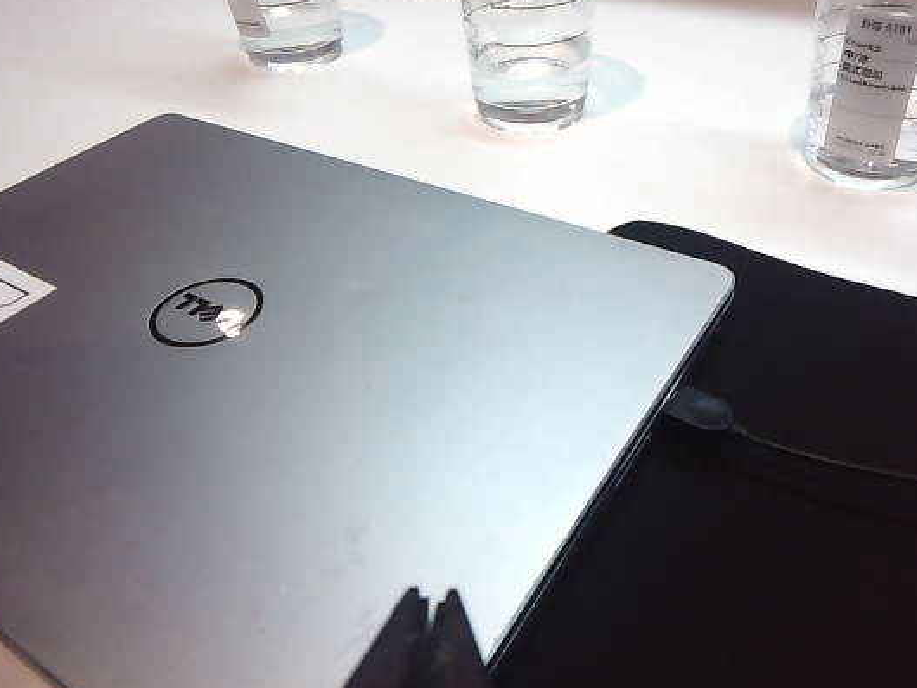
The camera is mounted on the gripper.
How far ahead of your fingertips is the coffee cup, counting only the way the gripper faces? In meters, please.

0.361 m

Find the gripper displacement, left-right and up-down in the camera view, that aligns it with the coffee cup. In meters, please.

Right 0.010 m; up 0.005 m

